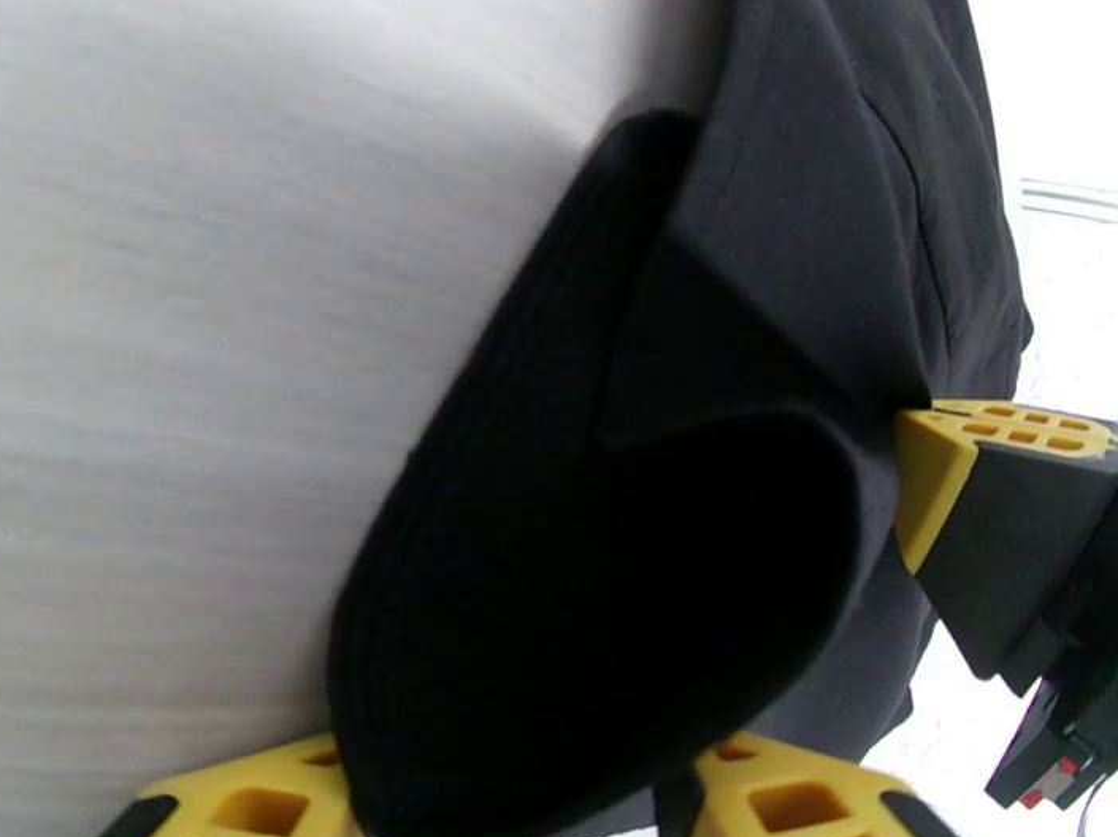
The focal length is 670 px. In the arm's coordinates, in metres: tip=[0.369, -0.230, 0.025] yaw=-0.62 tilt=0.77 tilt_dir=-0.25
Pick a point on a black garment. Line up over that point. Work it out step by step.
Black garment: pixel (597, 604)
Going straight down, the gripper lands at: (501, 754)
Gap right in the image ≈ 0.019 m
Gap up in the image ≈ 0.020 m
Image right, in the arm's axes = (cos(yaw), sin(yaw)) = (cos(-0.62), sin(-0.62)) = (0.814, -0.581)
Image up, in the arm's axes = (-sin(yaw), cos(yaw)) = (0.581, 0.814)
Move = gap right × image right + gap up × image up = 0.019 × (0.814, -0.581) + 0.020 × (0.581, 0.814) = (0.027, 0.005) m
New position = tip + move = (0.369, -0.230) + (0.027, 0.005) = (0.396, -0.225) m
Length of the move = √(0.027² + 0.005²) = 0.027 m
Already lined up (within 0.02 m)? 0.027 ≥ 0.02, so no
